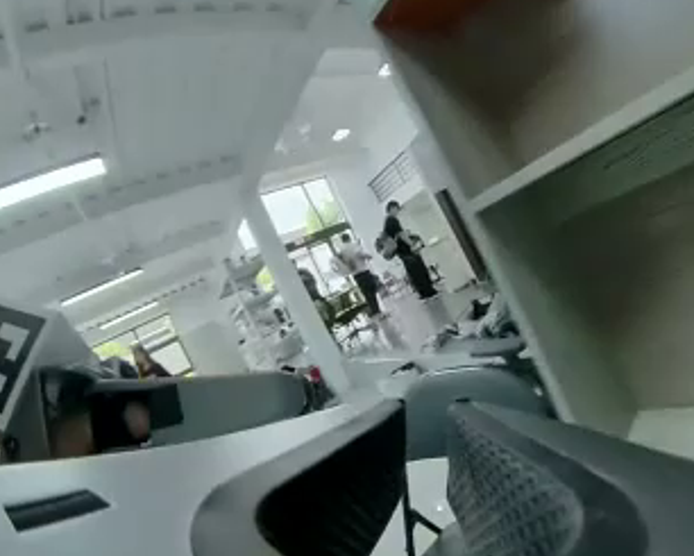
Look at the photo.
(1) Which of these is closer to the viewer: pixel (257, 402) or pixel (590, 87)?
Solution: pixel (257, 402)
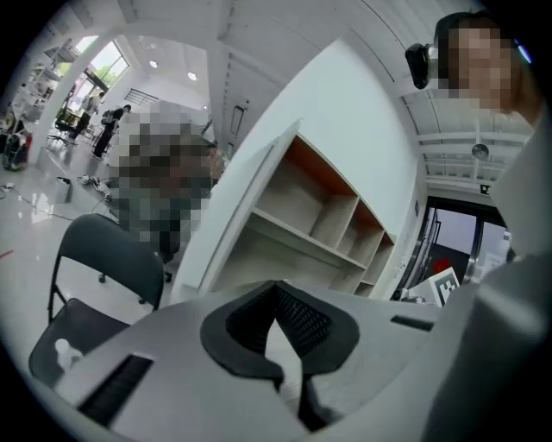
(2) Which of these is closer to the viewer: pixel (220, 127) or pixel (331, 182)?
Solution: pixel (331, 182)
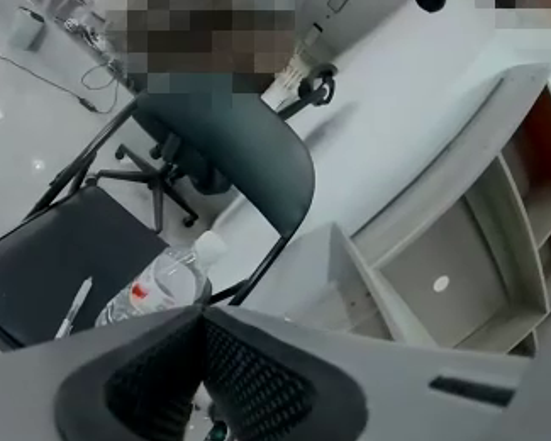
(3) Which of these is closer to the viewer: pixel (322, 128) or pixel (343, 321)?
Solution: pixel (343, 321)
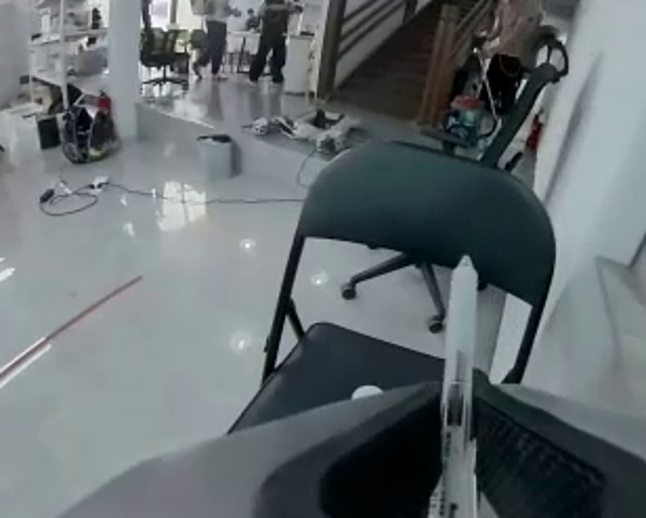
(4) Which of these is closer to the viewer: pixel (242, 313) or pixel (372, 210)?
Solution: pixel (372, 210)
